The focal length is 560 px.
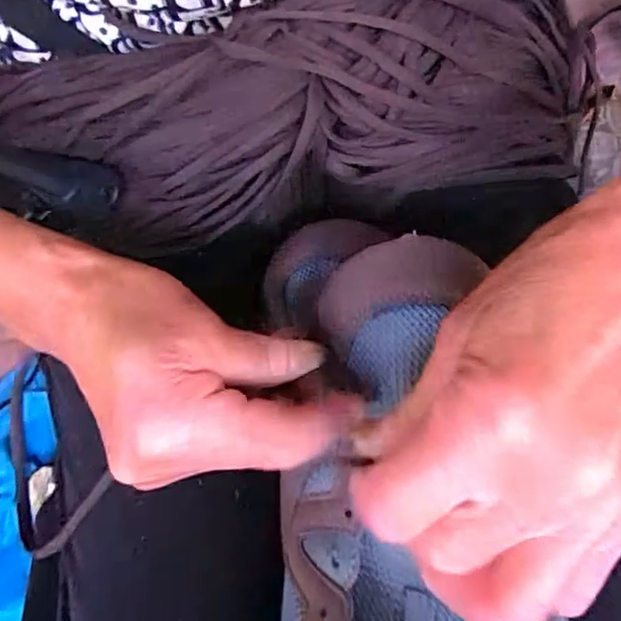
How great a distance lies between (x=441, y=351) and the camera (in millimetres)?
172

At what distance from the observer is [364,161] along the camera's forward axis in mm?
283

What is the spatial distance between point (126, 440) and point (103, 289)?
0.171 feet

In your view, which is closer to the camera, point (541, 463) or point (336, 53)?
point (541, 463)

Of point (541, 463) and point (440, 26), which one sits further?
point (440, 26)

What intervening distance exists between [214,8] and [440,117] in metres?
0.12

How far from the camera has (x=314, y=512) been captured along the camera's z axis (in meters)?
0.25

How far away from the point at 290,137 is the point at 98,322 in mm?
129

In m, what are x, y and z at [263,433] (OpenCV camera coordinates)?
(-0.015, 0.036, 0.193)

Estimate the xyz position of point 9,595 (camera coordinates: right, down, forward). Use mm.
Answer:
(-288, 259, 623)

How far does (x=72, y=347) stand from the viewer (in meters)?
0.21

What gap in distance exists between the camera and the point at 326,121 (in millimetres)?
262

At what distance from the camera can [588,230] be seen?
155mm

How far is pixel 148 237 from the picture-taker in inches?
11.05

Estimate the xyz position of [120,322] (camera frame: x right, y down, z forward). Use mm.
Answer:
(-63, 1, 195)

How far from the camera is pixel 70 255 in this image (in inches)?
8.32

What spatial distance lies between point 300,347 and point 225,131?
117 mm

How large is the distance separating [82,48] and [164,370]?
0.21 m

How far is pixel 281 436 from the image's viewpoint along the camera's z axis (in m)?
0.20

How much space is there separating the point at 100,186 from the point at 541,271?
0.20m
